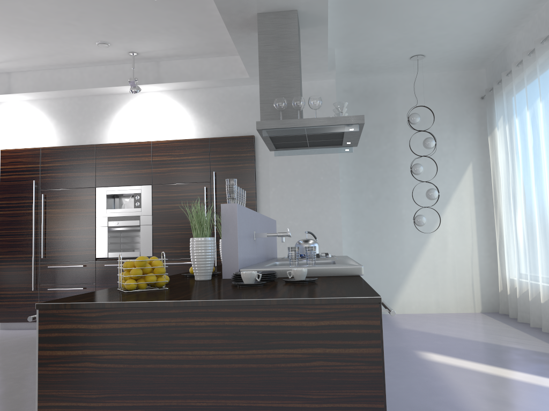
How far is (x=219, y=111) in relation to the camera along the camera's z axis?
643cm

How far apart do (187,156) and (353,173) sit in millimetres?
2427

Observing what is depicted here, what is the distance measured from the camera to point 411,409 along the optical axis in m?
2.95

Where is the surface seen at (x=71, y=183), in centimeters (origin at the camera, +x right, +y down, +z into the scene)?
(-279, -30, 652)

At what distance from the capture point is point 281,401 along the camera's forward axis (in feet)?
5.45

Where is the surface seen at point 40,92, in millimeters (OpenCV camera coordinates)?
(-3174, -1531, 6448)

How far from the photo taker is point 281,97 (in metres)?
4.33

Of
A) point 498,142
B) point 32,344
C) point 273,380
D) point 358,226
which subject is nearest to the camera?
point 273,380

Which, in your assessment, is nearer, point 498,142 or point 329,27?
point 329,27

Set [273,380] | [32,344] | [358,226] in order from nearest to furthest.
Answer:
[273,380]
[32,344]
[358,226]

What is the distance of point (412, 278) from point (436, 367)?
301 centimetres

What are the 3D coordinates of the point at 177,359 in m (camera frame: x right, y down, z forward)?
(-0.35, 0.56, 1.71)

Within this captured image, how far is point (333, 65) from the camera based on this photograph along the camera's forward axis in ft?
19.7

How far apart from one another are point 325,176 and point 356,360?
184 inches

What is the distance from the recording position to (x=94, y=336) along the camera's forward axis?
175cm

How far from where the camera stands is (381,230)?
6.92m

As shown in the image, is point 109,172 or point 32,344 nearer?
point 32,344

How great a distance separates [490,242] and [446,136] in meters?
1.65

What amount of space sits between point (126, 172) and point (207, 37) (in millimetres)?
2132

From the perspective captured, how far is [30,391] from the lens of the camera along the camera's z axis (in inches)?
141

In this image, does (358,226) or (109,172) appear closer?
(109,172)

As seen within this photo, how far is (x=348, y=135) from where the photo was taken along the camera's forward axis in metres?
4.40

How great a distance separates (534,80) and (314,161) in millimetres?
2667
